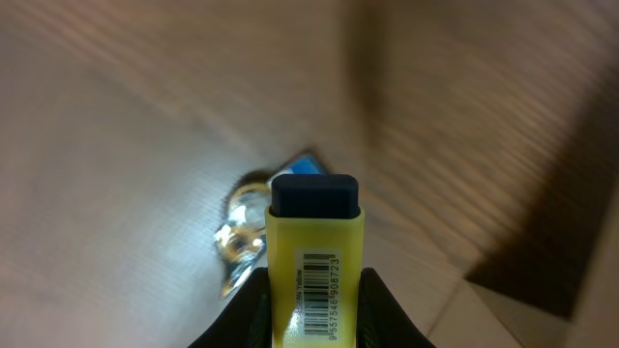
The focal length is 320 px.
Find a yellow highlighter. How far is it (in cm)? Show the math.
Position in the image: (314, 213)
Edge pixels: (268, 261), (361, 261)
Size in the image = 361 − 268 = 93 px
Physical size ≈ 2.4 cm
Distance = focal length × physical size / size in the image = 320 × 2.4 / 93 = 8.3 cm
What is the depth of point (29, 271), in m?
0.248
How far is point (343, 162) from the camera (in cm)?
23.0
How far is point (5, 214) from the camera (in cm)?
23.6
